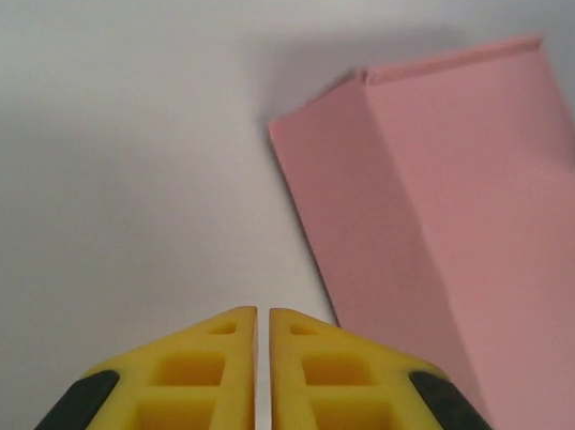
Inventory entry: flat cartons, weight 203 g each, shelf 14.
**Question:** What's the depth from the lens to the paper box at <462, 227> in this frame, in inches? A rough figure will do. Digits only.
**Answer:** 5

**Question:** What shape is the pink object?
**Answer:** It is box-shaped, with flat sides and straight edges.

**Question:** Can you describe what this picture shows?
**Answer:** A pink box lies on a plain, pale surface, with the two yellow fingers of a gripper at the bottom of the view.

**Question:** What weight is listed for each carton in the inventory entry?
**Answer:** 203 g

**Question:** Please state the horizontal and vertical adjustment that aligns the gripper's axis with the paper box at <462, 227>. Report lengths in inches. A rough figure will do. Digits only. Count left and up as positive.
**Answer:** (-2, +0)

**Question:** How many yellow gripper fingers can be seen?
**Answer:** Two fingers.

